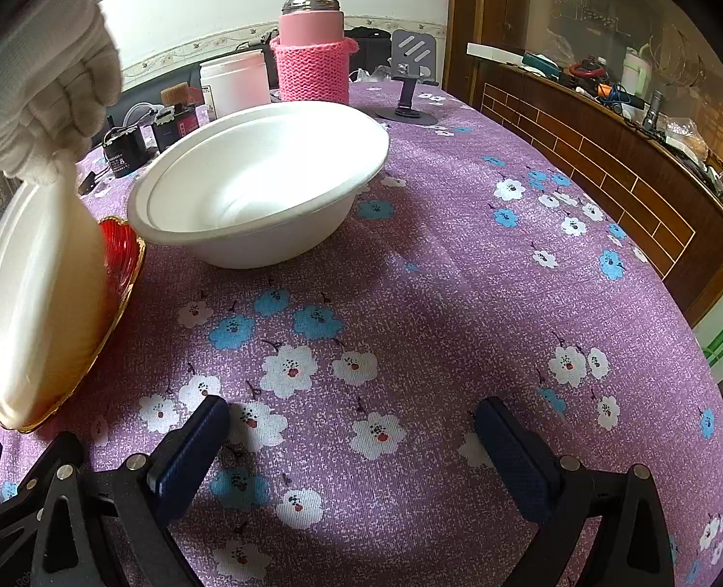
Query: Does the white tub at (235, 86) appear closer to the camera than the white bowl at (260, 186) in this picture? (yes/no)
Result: No
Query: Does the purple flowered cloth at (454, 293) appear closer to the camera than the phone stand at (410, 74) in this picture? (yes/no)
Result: Yes
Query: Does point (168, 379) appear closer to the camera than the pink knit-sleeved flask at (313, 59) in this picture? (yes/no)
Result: Yes
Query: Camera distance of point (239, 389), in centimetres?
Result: I'd estimate 11.6 centimetres.
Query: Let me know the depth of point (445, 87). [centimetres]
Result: It's roughly 123.9 centimetres from the lens.
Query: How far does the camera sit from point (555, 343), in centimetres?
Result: Close to 13.2 centimetres.
